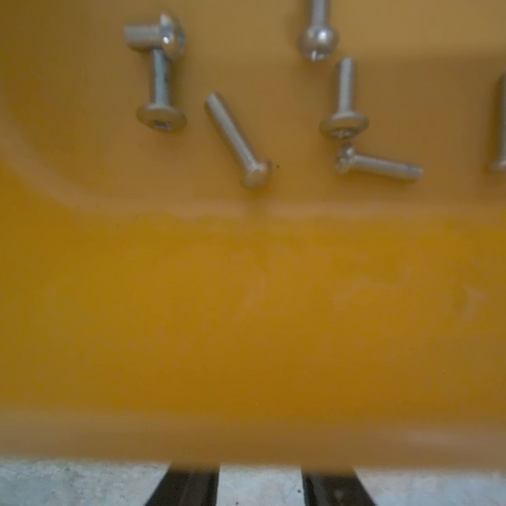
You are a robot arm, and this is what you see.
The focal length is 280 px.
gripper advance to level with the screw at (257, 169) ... 1.1 cm
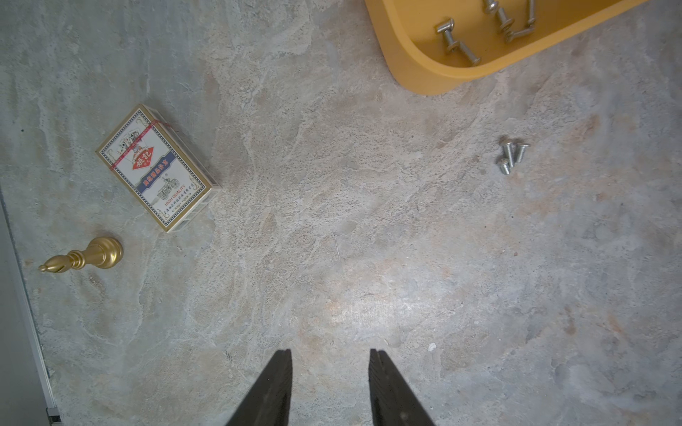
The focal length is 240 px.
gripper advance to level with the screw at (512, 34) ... 17.2 cm
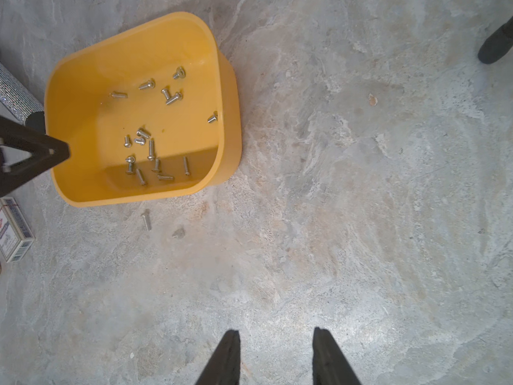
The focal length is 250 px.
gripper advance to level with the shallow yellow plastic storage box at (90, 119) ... 30.8 cm
